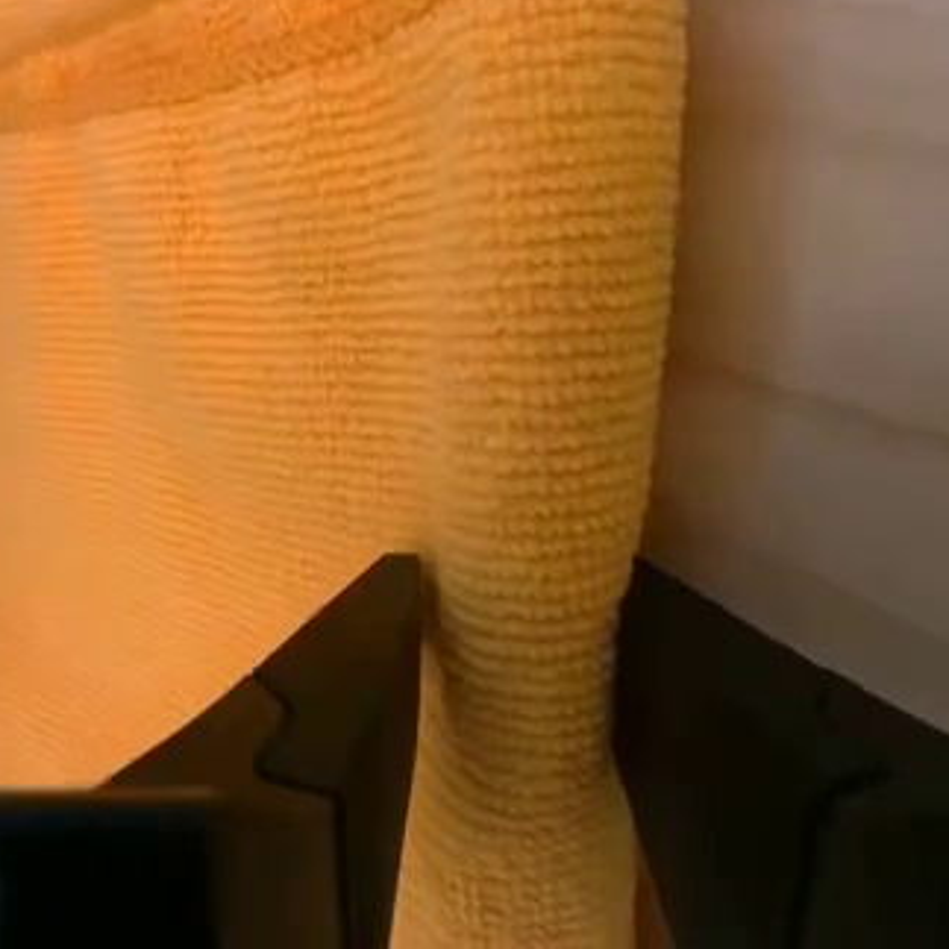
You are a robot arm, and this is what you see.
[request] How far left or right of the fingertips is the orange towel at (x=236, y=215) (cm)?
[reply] Left by 3.7 centimetres
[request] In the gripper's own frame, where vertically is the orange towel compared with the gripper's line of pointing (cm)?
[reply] Up by 3.7 centimetres
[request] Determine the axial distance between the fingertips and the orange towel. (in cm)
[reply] Approximately 3.1 centimetres
